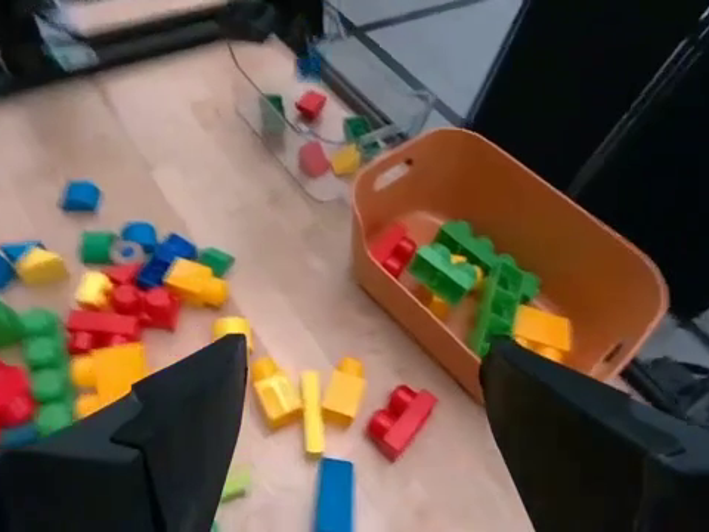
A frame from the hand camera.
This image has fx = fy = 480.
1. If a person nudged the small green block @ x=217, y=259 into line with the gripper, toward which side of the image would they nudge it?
right
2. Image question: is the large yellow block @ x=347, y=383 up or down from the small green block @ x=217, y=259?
down
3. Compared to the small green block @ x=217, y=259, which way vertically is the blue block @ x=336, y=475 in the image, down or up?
down
